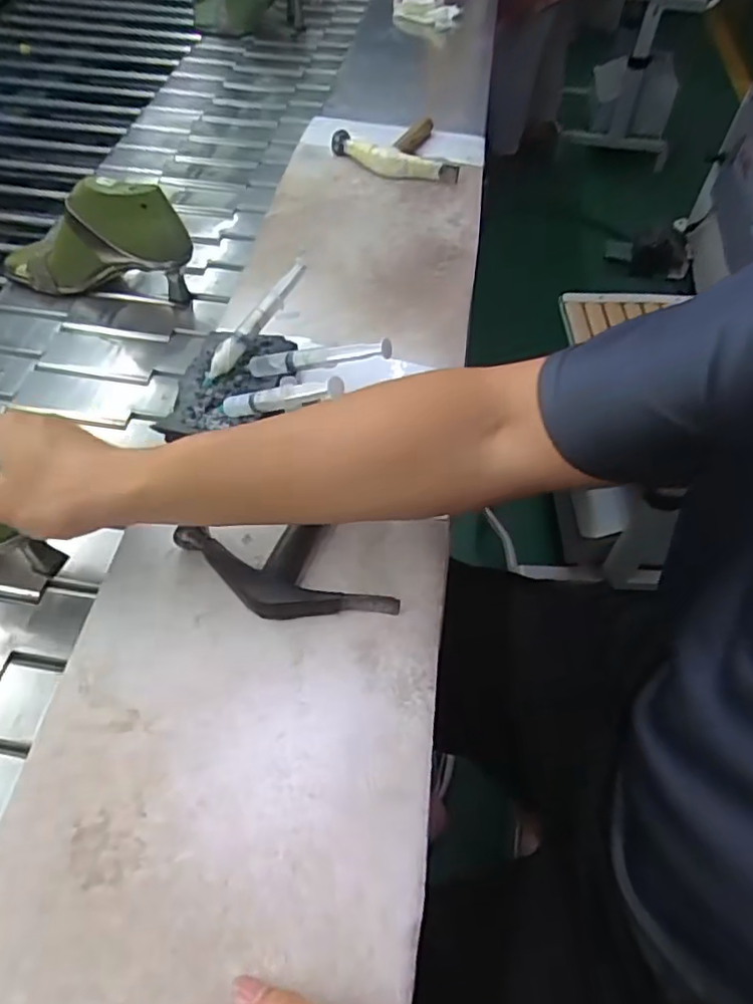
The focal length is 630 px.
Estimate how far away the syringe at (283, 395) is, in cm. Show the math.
Endpoints: (222, 412), (343, 385)
Real span ≈ 9.3 cm
Apparent span = √((343 - 222)² + (412 - 385)²) = 124 px
Distance from the camera = focal length × real span / apparent span = 630 × 9.3 / 124 = 47.2 cm
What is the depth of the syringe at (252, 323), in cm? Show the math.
Endpoints: (301, 259), (206, 382)
Real span ≈ 13.6 cm
Apparent span = √((301 - 206)² + (382 - 259)²) = 155 px
Distance from the camera = focal length × real span / apparent span = 630 × 13.6 / 155 = 55.3 cm
